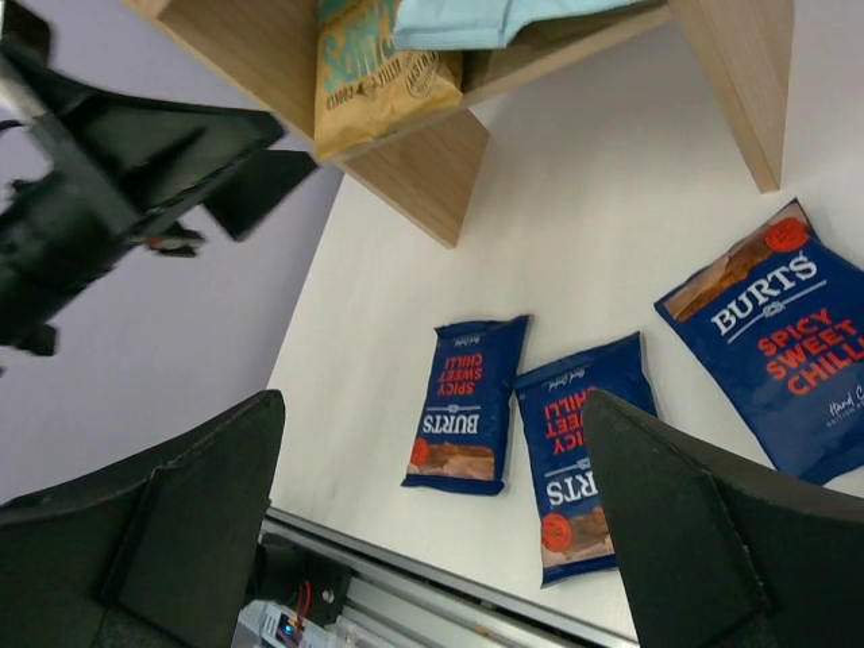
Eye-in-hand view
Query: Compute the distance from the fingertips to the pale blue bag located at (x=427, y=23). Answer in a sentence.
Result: Right now, the pale blue bag located at (x=427, y=23) is 13.0 inches from the gripper tips.
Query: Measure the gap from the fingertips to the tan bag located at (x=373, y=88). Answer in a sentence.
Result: The straight-line distance between the gripper tips and the tan bag located at (x=373, y=88) is 16.3 inches.
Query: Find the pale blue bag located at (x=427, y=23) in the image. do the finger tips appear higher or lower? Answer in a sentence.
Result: The finger tips are lower in the image.
